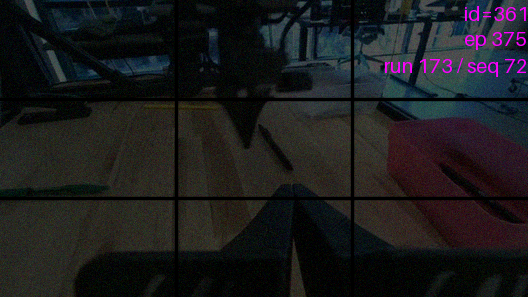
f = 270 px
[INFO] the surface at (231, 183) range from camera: 0.4 metres
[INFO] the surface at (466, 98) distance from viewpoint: 2.8 metres
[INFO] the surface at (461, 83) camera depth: 3.2 metres
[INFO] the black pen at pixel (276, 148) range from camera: 0.4 metres
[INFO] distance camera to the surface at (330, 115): 0.5 metres
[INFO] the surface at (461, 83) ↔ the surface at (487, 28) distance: 1.9 metres
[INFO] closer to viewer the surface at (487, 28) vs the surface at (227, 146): the surface at (227, 146)
